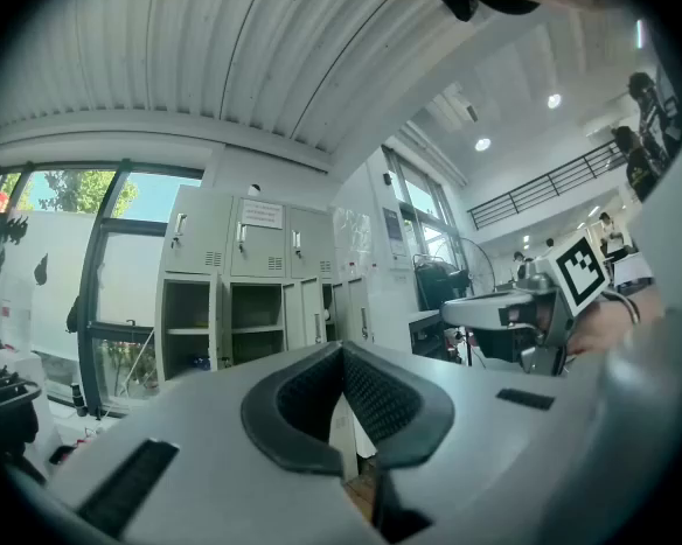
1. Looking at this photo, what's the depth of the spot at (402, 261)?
221cm
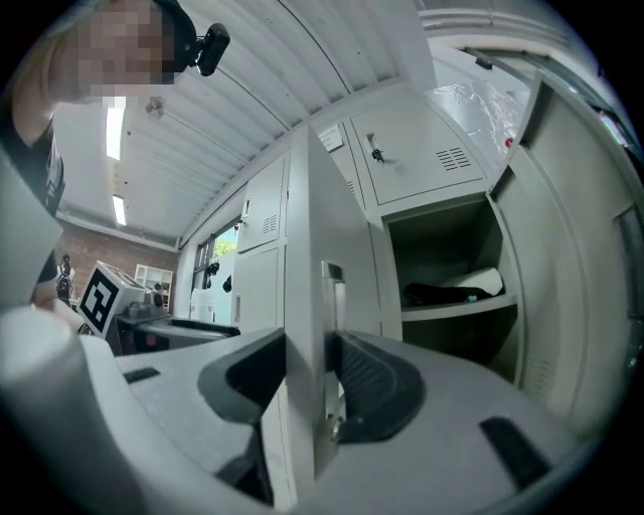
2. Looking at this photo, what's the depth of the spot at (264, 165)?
159cm
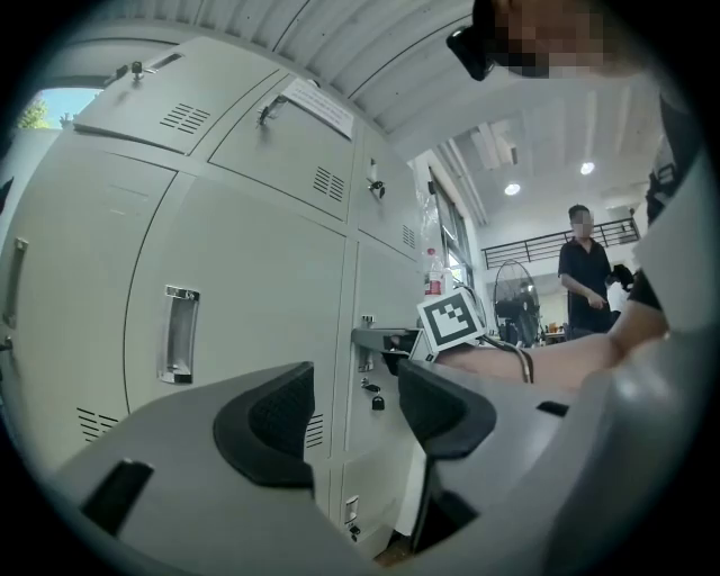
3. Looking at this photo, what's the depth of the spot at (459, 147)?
327cm
